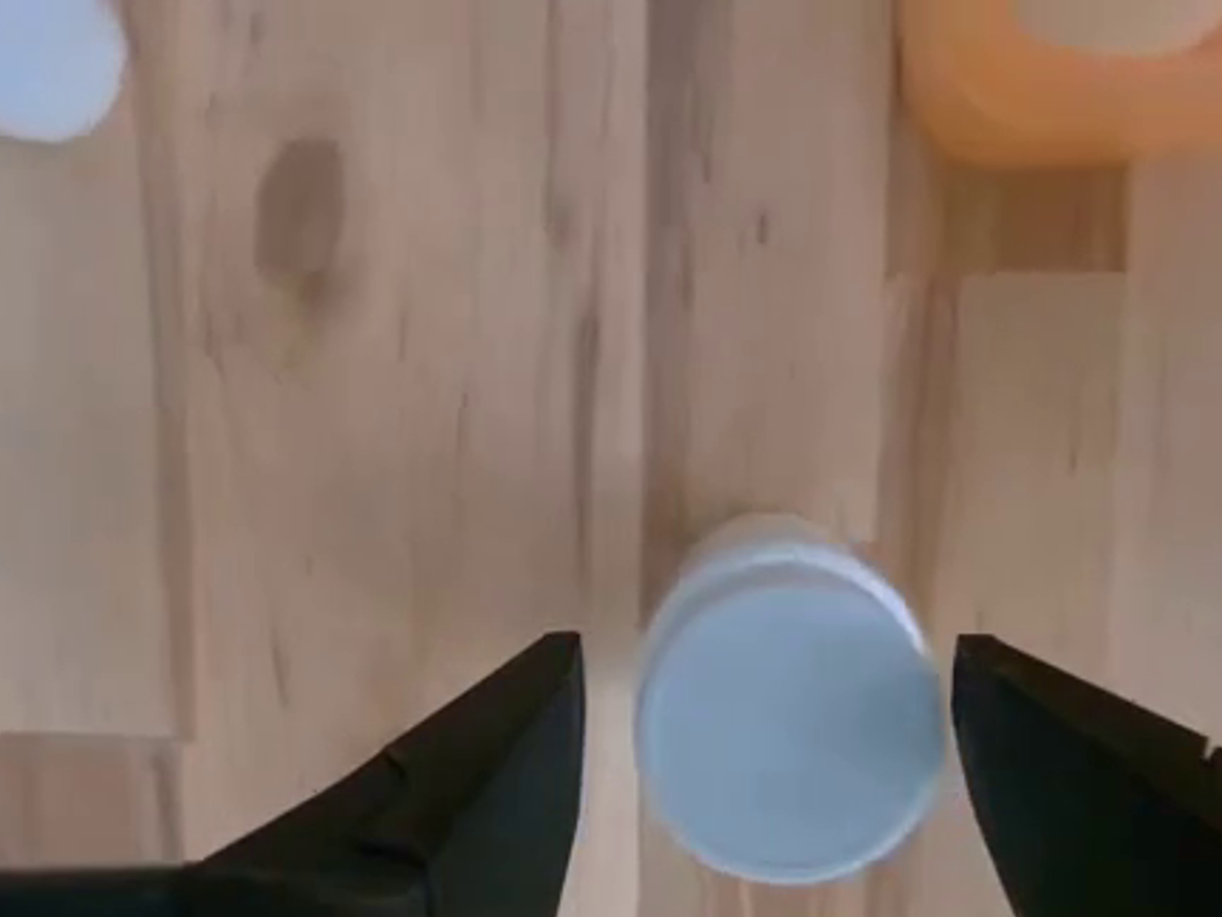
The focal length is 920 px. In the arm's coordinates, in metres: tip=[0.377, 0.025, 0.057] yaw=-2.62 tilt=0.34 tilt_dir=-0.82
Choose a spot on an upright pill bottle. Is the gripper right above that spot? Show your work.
Upright pill bottle: pixel (787, 708)
Spot straight below the gripper: (782, 666)
Gap right in the picture ≈ 0.000 m
Gap up in the picture ≈ -0.004 m
Picture right, in the arm's axes = (cos(yaw), sin(yaw)) = (cos(-2.62), sin(-2.62)) = (-0.867, -0.498)
Picture up, in the arm's axes = (-sin(yaw), cos(yaw)) = (0.498, -0.867)
Move = gap right · picture right + gap up · picture up = 0.000 · (-0.867, -0.498) + (-0.004) · (0.498, -0.867) = (-0.002, 0.003) m
New position = tip + move = (0.377, 0.025) + (-0.002, 0.003) = (0.375, 0.028) m
Distance to move = √((-0.002)² + 0.003²) = 0.004 m
Lined up (within 0.02 m)? 0.004 < 0.02, so yes
